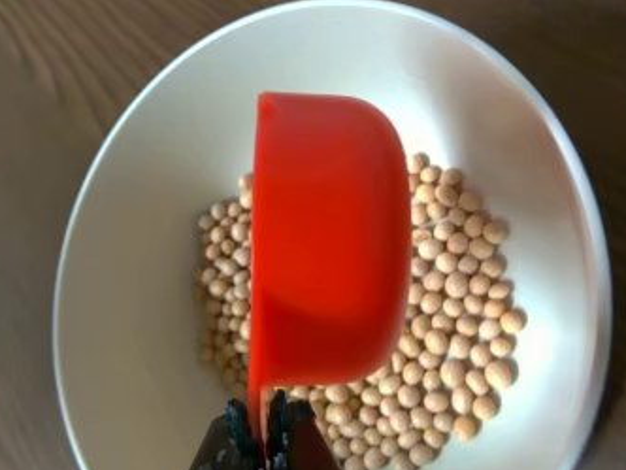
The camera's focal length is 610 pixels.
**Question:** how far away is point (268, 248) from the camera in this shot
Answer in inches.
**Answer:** 3.8in.

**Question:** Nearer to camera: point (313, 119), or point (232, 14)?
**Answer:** Point (313, 119).

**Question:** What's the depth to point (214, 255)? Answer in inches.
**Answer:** 9.4in.

